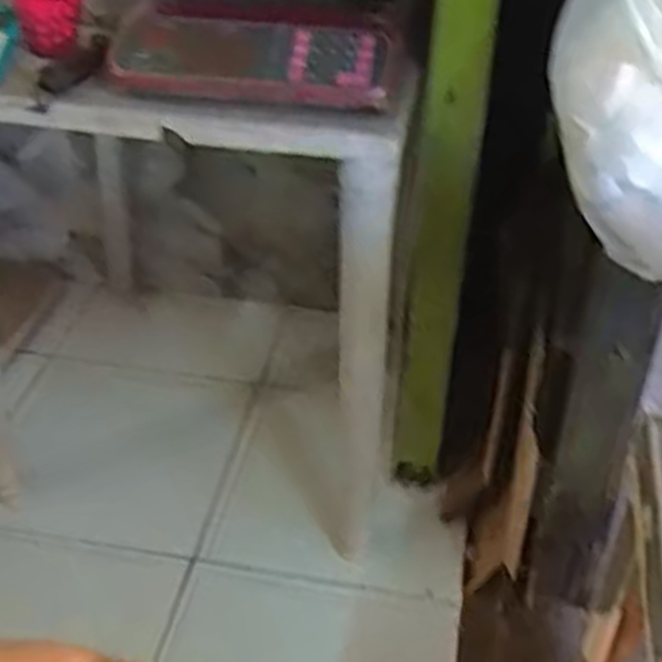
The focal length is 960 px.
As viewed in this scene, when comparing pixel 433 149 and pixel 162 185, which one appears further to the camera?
pixel 162 185

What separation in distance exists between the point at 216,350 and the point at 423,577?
625 millimetres

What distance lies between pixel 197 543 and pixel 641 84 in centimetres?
93.7

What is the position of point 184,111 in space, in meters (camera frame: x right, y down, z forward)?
(-0.157, -0.236, 1.020)

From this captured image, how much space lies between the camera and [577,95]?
0.783 meters

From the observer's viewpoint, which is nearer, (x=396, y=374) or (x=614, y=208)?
(x=614, y=208)

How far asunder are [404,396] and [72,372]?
0.637 metres

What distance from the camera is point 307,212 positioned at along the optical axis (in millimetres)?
1702

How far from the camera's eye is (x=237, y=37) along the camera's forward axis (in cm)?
105.4

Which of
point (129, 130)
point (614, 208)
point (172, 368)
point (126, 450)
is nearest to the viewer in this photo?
point (614, 208)

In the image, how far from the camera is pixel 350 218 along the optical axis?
1064 millimetres

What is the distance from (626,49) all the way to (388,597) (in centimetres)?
86.6

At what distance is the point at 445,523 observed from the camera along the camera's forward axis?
4.821 ft

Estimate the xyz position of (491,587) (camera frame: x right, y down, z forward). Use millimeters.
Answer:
(225, 358, 1362)

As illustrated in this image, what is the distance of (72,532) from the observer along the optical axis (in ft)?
4.682

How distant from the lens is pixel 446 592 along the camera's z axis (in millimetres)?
1353

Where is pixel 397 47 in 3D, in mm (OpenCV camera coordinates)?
(77, -326, 1085)

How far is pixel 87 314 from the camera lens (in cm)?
177.5

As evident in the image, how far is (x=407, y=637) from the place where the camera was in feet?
4.249

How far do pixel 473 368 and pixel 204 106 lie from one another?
600 millimetres

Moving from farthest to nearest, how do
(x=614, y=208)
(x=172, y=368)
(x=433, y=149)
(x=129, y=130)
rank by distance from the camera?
(x=172, y=368) → (x=433, y=149) → (x=129, y=130) → (x=614, y=208)

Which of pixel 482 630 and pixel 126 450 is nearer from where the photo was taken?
pixel 482 630

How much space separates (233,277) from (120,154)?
31.7 centimetres
